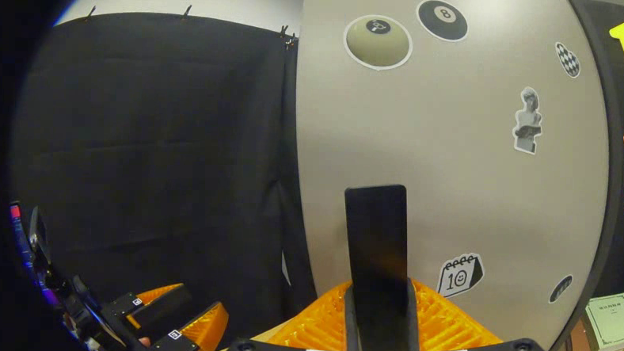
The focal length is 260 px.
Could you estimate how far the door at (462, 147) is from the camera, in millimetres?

Depth: 166 millimetres.

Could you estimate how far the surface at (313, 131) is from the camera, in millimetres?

Depth: 173 millimetres.

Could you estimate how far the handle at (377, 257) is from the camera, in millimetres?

Depth: 129 millimetres.

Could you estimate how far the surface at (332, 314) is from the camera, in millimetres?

Depth: 112 millimetres.

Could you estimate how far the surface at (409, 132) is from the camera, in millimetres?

Depth: 169 millimetres.

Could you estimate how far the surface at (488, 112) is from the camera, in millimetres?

Depth: 163 millimetres.

